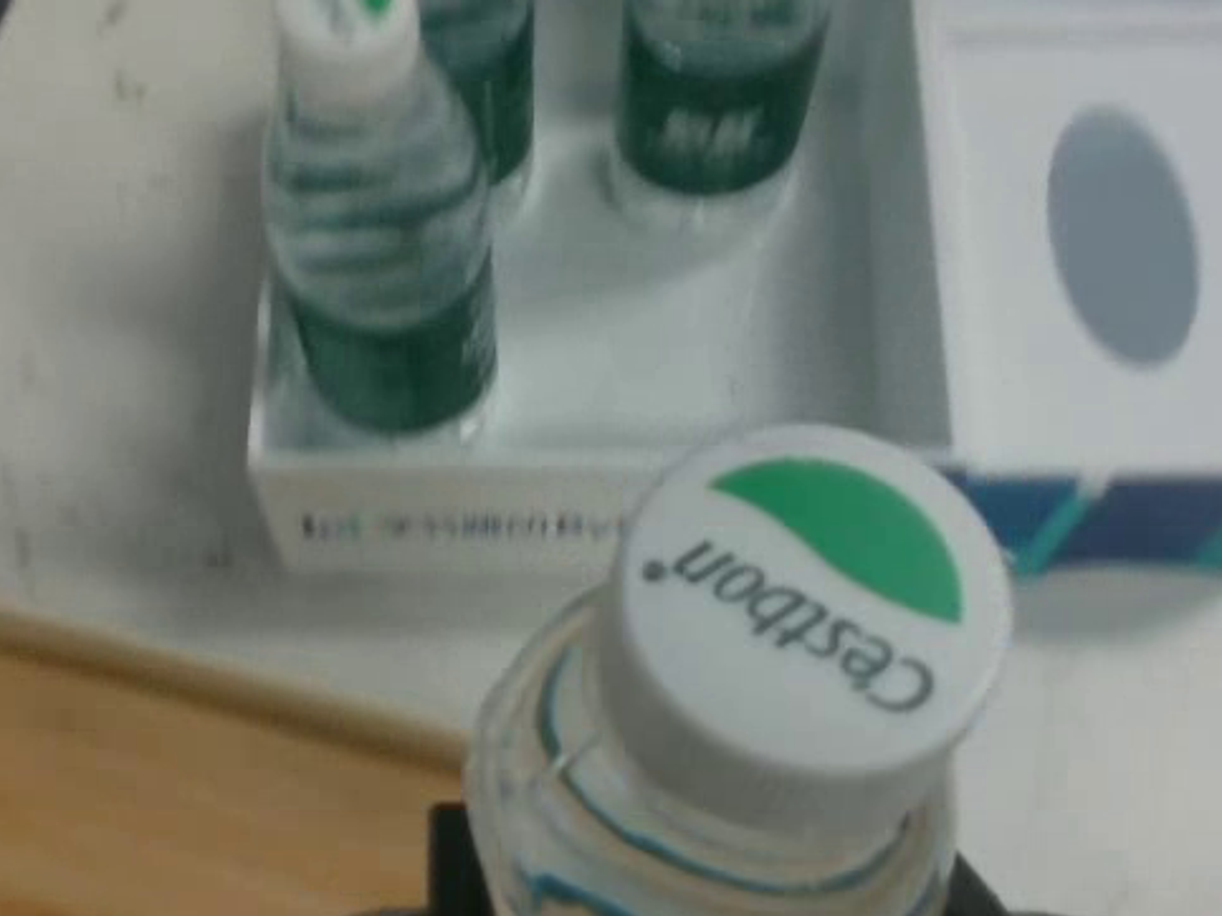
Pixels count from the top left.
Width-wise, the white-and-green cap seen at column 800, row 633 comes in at 3.0 centimetres.
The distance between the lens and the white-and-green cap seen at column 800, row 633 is 12.0 centimetres.
